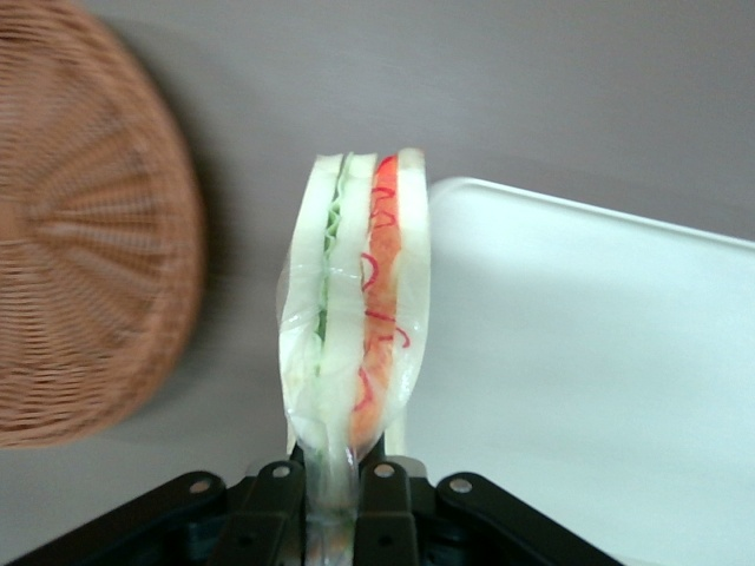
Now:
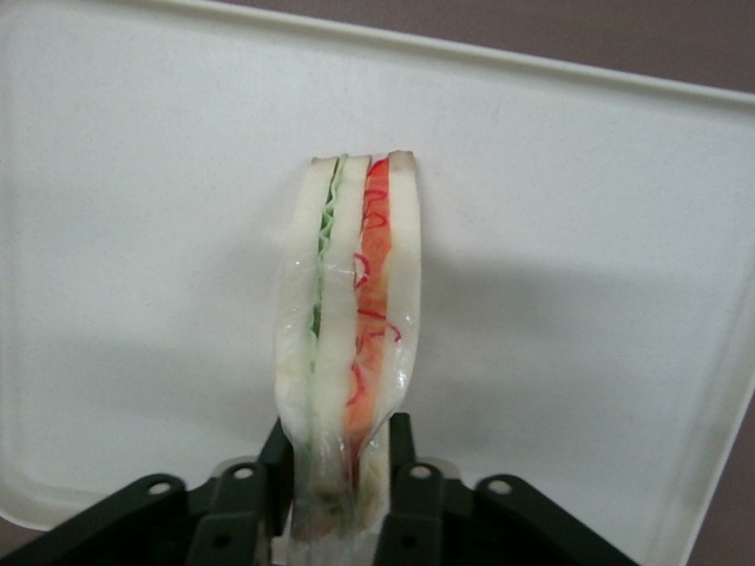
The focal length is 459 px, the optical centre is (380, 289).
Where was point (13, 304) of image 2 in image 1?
hidden
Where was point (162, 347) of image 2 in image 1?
[495, 414]
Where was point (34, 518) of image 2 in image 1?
hidden
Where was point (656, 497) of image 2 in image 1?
out of view
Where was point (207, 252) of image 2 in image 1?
[543, 354]
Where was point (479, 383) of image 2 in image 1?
[719, 456]
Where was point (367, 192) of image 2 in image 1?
moved
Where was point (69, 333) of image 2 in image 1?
[430, 399]
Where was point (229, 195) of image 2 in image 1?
[568, 318]
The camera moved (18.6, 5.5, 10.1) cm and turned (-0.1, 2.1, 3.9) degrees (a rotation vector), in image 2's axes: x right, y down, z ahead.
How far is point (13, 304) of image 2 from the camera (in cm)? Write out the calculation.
In image 1: hidden, so can't triangulate
Depth by eye ≈ 22.5 cm
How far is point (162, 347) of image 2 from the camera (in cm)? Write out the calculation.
In image 1: (495, 414)
Lens distortion: small
With the camera's turn undone = (495, 414) rotated by (0.1, -2.1, -3.9) degrees = (485, 405)
Shift in x = 485 - 162 = 323 px
Pixels from centre = 485 - 380 = 105 px
Depth = (focal length * move right - pixels from centre * move ahead) / shift = (459 * 18.6 - 105 * 10.1) / 323 = (8537.4 - 1060.5) / 323 = 7476.9 / 323 = 23.1 cm
